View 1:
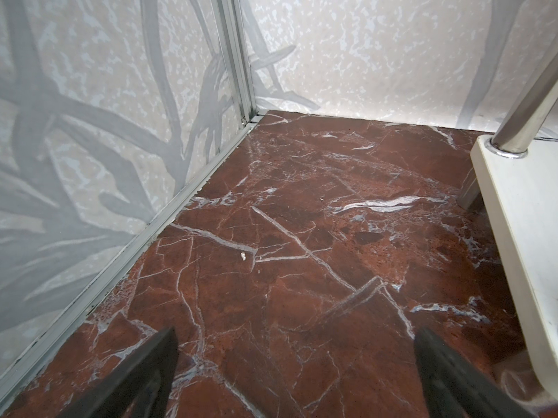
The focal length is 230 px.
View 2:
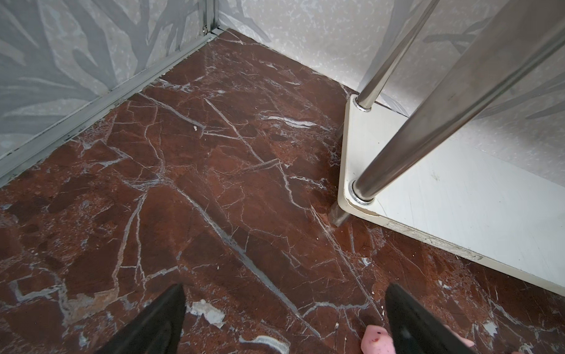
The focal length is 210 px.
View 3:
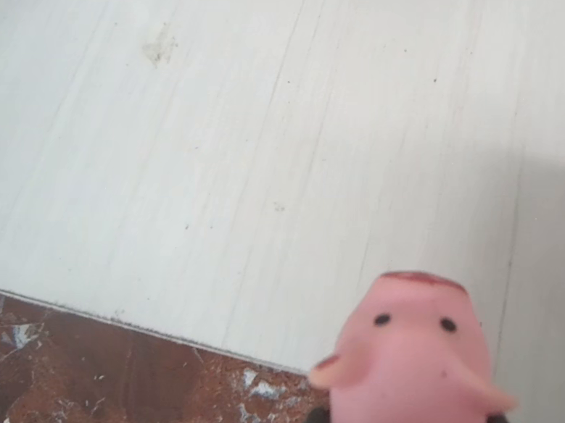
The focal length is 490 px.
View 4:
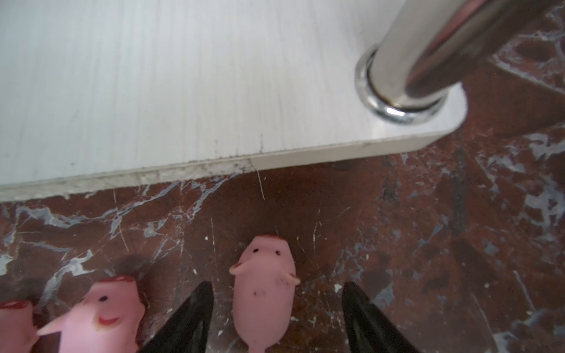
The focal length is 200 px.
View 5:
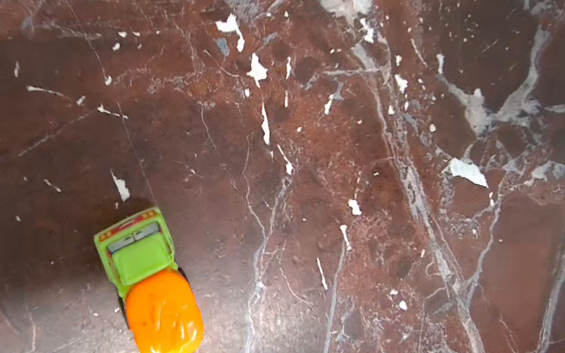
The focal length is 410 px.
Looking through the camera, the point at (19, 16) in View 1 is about 20.5 cm away.
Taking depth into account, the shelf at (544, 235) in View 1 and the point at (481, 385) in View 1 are 13.1 cm apart.
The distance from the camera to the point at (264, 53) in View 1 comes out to 41.9 cm.
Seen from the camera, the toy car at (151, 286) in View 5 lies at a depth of 14.4 cm.
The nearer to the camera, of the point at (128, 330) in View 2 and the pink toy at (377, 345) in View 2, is the point at (128, 330) in View 2.
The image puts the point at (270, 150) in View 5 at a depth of 20.2 cm.
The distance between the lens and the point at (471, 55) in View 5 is 25.8 cm.
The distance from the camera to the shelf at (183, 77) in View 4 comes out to 7.3 cm.
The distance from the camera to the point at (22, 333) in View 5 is 15.2 cm.
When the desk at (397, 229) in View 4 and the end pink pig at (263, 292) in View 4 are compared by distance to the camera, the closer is the end pink pig.
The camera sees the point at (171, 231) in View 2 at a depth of 22.0 cm.
